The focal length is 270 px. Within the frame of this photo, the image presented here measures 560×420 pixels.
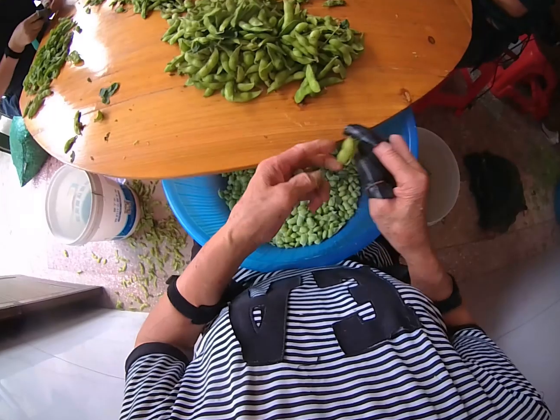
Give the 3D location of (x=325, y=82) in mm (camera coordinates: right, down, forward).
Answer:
(59, -169, 321)

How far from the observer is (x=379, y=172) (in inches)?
10.16

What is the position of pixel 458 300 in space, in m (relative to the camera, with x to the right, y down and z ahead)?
(0.237, 0.125, 0.284)

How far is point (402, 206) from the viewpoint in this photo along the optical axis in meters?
0.241

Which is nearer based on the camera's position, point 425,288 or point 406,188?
point 406,188

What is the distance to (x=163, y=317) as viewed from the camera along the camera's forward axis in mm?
298

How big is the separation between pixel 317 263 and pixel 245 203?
138mm

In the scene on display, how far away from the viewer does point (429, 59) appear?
32.6cm

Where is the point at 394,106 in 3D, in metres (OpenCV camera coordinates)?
(0.157, -0.140, 0.323)

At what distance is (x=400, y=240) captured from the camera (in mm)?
254

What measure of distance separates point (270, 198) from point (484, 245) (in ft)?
4.096

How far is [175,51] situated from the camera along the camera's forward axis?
0.349 meters

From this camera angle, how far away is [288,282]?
0.979ft

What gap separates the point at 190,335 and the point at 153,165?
0.754ft

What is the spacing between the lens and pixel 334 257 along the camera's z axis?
13.81 inches

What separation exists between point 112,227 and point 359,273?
915mm

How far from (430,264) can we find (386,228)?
7.7 centimetres

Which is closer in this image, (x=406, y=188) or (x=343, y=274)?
(x=406, y=188)

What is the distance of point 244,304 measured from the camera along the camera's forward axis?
25.5 centimetres

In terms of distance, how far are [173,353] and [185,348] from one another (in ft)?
0.072
